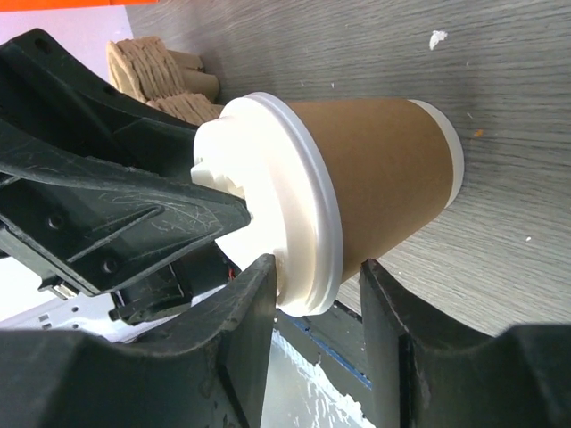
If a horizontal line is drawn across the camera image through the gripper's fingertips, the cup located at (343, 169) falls above it.
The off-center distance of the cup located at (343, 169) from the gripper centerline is 9 millimetres right.
